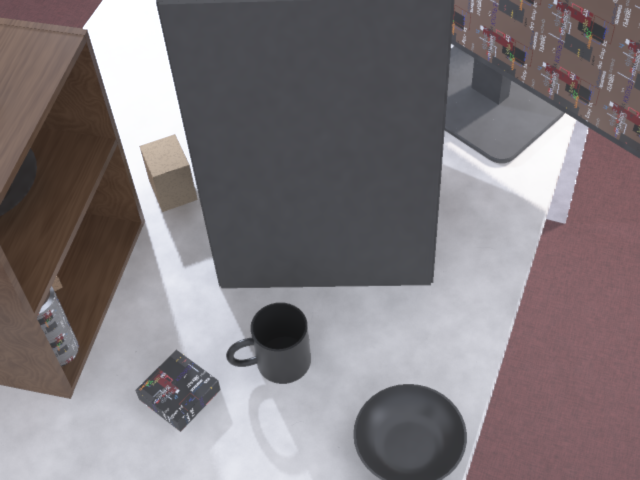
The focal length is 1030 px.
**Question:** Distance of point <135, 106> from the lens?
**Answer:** approximately 1.63 meters

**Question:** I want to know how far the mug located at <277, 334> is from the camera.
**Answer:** approximately 1.36 meters

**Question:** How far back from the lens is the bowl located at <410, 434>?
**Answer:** approximately 1.27 meters

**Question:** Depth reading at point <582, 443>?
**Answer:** approximately 1.92 meters

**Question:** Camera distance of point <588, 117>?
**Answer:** approximately 1.44 meters

